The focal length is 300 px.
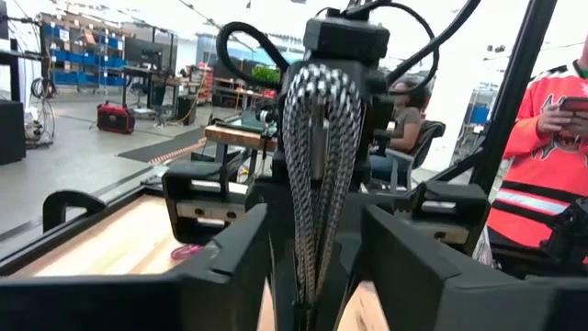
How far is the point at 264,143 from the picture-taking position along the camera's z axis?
175.7cm

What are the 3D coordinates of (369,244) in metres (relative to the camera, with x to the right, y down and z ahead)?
(0.024, 0.025, 0.096)

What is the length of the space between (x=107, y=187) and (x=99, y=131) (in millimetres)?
2325

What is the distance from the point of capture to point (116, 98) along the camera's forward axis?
5317 mm

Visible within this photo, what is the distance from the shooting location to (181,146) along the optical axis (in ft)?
14.334

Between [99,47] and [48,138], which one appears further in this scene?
[99,47]

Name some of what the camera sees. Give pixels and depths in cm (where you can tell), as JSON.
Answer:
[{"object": "pinkish-red cable", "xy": [186, 250]}, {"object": "red shirt", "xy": [543, 138], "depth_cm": 83.2}]

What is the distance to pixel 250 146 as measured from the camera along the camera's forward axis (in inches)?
69.92

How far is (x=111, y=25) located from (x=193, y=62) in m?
1.430

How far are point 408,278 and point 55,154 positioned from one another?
4.186 m

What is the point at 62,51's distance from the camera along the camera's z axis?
15.668 feet

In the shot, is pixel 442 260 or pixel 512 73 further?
pixel 512 73

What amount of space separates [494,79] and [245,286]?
17.181ft

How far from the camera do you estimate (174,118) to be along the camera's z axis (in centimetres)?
530.0

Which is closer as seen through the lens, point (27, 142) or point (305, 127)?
point (305, 127)

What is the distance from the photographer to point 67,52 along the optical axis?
480.8 centimetres

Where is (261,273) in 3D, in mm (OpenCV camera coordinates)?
(-10, 31, 86)

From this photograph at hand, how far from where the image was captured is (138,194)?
2.175 ft
